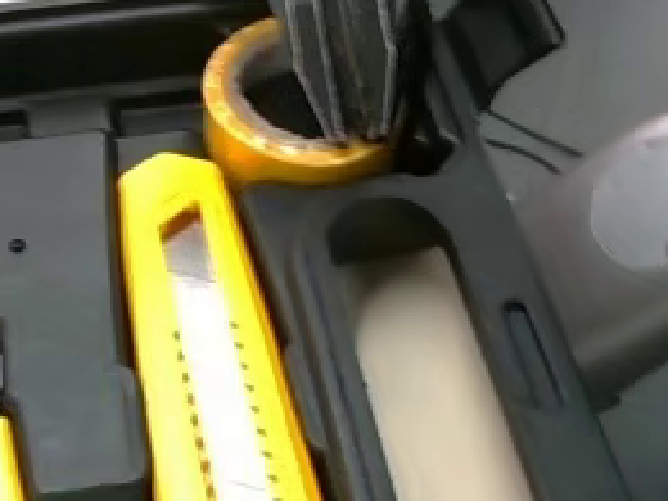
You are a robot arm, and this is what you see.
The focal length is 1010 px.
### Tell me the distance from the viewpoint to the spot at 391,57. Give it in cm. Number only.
23.4

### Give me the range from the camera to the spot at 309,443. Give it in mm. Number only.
206

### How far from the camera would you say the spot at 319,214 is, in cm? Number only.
23.8

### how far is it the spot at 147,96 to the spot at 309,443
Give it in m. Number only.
0.113

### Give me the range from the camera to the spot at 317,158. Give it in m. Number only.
0.241

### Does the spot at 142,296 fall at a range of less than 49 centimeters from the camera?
yes

